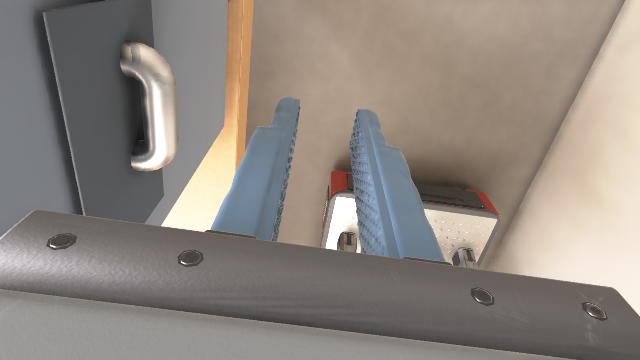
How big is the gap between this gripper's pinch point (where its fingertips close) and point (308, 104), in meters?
0.980

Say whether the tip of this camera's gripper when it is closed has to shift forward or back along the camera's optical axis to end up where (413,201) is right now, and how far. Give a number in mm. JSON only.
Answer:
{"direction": "back", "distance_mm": 82}

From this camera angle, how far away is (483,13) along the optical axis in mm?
1025

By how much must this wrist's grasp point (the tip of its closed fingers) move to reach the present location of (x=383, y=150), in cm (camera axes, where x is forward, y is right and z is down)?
(-5.0, 2.3, 1.8)

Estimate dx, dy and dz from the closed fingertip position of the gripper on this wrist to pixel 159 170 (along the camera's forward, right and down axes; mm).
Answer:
(23, -102, 25)

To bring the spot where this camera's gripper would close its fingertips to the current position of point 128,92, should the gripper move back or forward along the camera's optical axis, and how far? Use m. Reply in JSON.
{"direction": "back", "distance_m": 0.031}

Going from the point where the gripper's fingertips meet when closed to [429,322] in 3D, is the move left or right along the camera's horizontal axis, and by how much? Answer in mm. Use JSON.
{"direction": "right", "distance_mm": 17}

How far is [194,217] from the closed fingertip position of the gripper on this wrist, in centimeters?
34.9

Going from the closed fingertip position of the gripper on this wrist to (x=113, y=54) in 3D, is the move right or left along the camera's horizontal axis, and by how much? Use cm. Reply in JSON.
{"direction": "left", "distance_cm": 9.0}

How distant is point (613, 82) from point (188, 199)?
112.7 cm

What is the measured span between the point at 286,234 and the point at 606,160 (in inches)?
40.19

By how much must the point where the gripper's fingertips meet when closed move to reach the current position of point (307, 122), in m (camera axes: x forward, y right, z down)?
(0.988, -0.043, -0.153)

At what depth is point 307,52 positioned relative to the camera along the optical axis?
1.085m

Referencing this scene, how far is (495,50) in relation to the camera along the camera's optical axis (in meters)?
1.073

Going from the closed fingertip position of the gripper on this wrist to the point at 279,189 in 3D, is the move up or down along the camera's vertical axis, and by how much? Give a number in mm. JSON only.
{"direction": "down", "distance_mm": 34}

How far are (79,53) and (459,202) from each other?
1.146 meters

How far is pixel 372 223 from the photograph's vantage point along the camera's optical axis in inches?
4.74

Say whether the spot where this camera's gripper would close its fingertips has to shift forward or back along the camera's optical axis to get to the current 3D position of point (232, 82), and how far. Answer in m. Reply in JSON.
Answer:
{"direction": "forward", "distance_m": 0.201}

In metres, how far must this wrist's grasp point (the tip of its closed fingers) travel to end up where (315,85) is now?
0.962

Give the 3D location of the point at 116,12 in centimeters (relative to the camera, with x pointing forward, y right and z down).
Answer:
(15.5, -8.5, -7.0)
